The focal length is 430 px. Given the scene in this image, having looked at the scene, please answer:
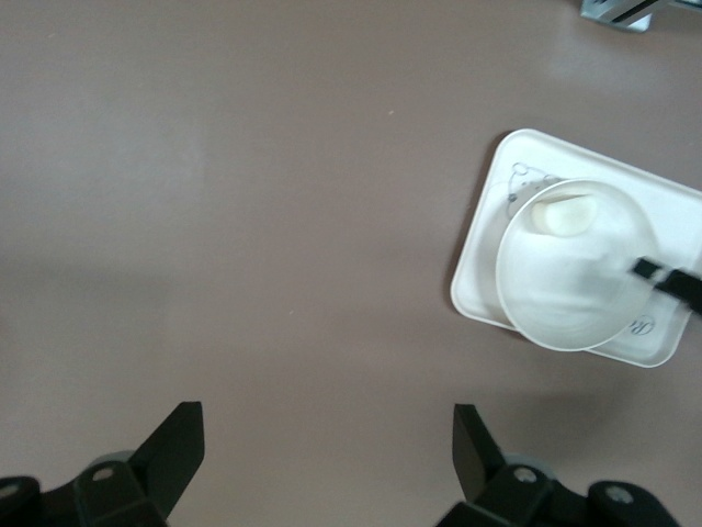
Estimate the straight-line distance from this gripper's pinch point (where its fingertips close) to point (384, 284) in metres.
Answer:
0.33

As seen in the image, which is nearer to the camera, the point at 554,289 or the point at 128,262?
the point at 128,262

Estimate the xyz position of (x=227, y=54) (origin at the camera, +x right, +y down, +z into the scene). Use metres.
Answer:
(-0.130, -0.219, 0.433)

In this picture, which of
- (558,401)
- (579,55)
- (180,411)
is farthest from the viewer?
(558,401)

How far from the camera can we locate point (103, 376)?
465 millimetres

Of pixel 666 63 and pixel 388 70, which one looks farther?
pixel 666 63

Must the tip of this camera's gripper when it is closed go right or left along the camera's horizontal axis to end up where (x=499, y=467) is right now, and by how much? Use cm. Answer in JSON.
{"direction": "right", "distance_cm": 4.9}

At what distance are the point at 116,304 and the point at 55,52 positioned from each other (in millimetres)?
258

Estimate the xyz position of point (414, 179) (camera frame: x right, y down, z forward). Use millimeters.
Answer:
(66, -99, 473)

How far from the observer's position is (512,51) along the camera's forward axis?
46.4 cm

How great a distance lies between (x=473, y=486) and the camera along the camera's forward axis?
0.403ft

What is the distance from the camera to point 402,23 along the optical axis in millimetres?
447

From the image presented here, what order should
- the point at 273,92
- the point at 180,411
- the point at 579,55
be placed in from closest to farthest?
the point at 180,411 → the point at 273,92 → the point at 579,55

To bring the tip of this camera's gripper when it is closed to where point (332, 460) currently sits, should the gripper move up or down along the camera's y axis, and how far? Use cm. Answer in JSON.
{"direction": "down", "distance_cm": 16.9}

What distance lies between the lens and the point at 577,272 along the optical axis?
1.656ft

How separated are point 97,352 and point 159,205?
176 mm

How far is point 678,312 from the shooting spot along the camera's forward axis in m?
0.53

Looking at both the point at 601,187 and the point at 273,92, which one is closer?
the point at 273,92

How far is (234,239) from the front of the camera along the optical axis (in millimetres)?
460

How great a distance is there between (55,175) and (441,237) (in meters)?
0.41

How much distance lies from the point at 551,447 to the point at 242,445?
38.7 centimetres

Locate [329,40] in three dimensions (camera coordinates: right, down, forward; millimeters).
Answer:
(-26, -238, 442)

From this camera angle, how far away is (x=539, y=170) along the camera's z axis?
48.3 cm

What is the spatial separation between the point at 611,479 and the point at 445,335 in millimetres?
312

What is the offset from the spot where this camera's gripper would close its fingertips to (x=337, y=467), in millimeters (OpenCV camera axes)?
(-10, 178, 348)

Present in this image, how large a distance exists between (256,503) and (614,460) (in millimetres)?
465

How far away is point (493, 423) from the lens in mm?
528
